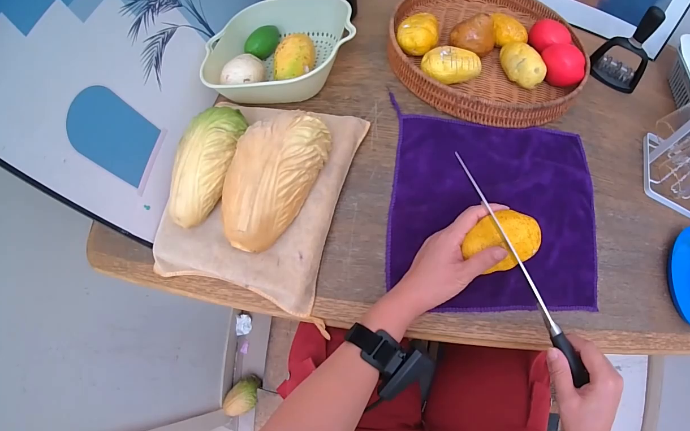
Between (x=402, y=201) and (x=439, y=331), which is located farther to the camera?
(x=402, y=201)

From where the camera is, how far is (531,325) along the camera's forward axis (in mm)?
363

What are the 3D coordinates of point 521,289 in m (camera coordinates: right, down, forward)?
(0.212, 0.088, 0.376)

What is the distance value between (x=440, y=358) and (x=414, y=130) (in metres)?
0.346

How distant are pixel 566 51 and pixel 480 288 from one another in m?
0.393

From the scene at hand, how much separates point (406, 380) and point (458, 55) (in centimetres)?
43.8

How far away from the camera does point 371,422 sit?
1.305 feet

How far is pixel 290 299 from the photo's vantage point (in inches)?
15.78

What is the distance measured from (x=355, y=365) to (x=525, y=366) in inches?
10.84

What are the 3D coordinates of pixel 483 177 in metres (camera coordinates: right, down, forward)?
(0.179, -0.054, 0.430)

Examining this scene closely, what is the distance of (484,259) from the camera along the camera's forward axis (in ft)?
1.050

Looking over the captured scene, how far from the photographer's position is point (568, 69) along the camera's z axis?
423 millimetres

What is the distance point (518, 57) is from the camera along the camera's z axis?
438mm

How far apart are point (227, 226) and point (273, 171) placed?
0.276 feet

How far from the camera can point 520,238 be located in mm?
323

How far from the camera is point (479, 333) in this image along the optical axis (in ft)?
1.213

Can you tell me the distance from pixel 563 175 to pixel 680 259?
0.238m

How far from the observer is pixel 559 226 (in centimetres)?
39.4

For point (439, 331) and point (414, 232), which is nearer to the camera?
point (439, 331)

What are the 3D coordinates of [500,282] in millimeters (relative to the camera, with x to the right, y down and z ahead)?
(184, 78, 379)
